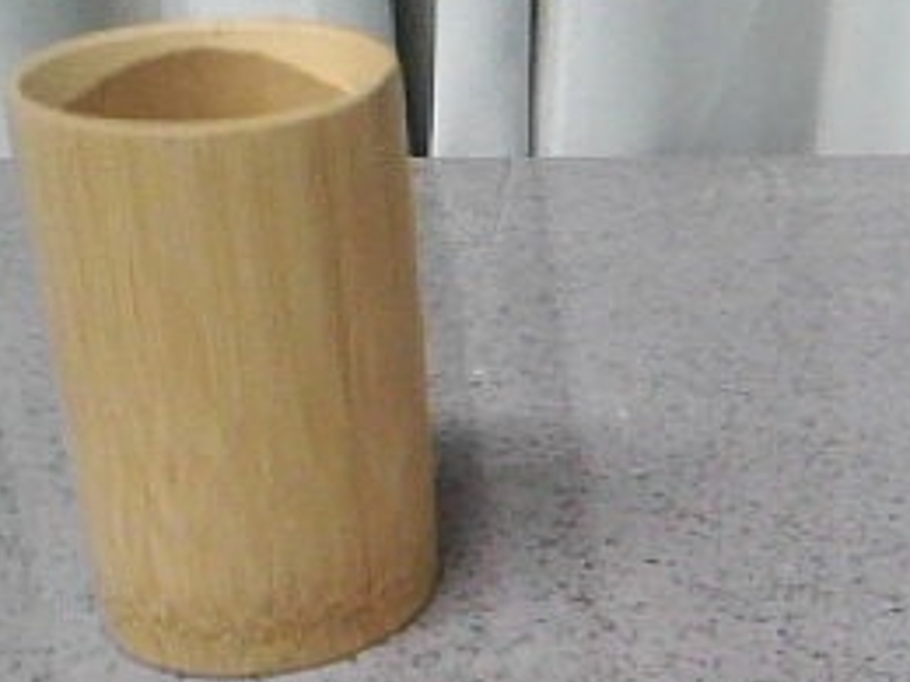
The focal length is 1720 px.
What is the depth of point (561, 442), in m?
0.484
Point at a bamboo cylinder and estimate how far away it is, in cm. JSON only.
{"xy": [211, 169], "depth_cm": 32.5}
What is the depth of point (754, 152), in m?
0.747
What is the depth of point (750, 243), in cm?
62.1
